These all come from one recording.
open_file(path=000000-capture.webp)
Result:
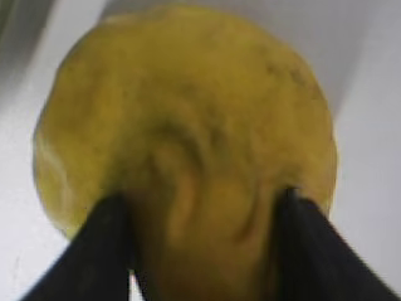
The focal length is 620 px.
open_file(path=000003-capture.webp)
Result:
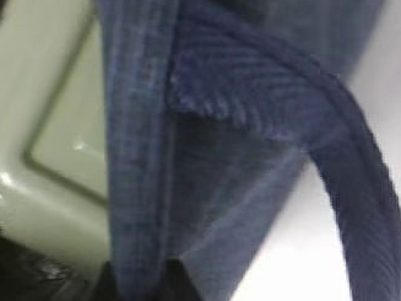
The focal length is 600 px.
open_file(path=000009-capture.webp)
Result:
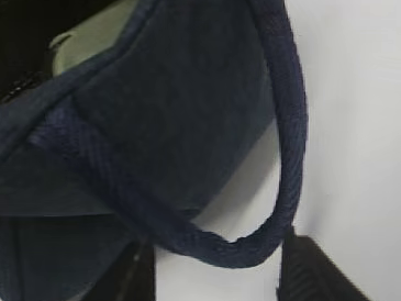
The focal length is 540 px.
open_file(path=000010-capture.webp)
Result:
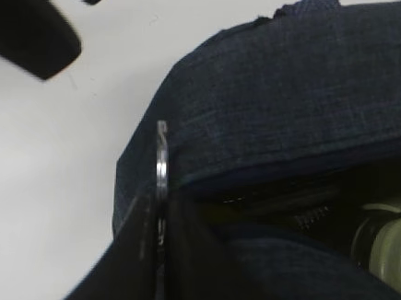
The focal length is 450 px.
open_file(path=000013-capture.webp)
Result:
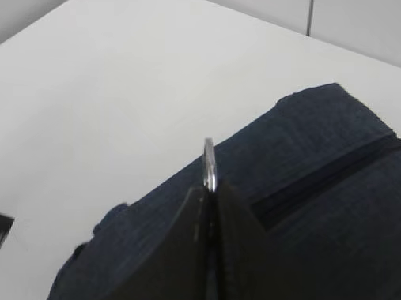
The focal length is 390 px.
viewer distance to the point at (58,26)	68.0 cm
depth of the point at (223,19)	59.9 cm
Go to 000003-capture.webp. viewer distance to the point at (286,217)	27.1 cm
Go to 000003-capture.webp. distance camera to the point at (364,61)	26.2 cm
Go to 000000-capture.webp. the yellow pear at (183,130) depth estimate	11.6 cm
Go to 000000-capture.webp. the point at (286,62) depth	13.5 cm
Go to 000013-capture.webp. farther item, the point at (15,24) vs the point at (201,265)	the point at (15,24)
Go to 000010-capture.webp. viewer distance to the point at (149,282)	7.9 cm
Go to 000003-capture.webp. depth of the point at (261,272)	27.5 cm
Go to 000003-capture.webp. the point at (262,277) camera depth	27.4 cm
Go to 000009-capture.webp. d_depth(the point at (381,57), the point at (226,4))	16.8 cm
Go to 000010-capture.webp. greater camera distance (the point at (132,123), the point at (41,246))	the point at (132,123)
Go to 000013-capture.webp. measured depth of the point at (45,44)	65.2 cm
